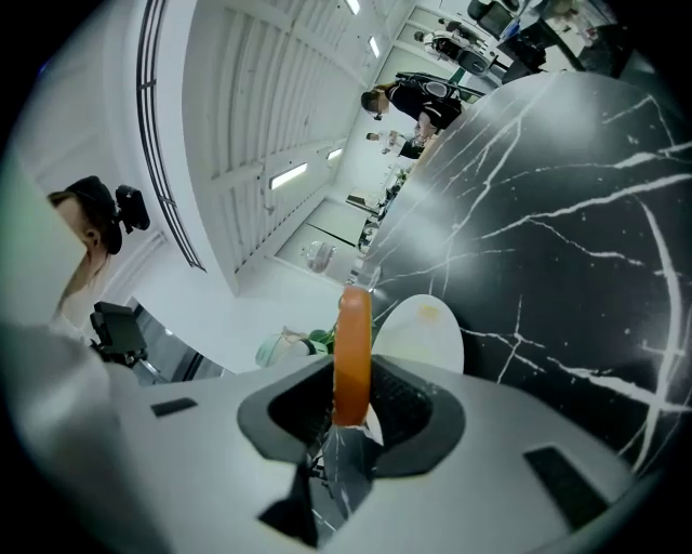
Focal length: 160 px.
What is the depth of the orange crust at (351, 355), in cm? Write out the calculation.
True size ≈ 2.3 cm
Endpoints: (333, 355), (371, 356)
Size in the image = √((371 - 333)² + (356 - 355)²) = 38 px
Depth = focal length · true size / size in the image = 160 · 2.3 / 38 = 9.7 cm
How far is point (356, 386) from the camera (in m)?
0.09
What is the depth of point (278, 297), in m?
2.98
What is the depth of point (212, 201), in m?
1.42
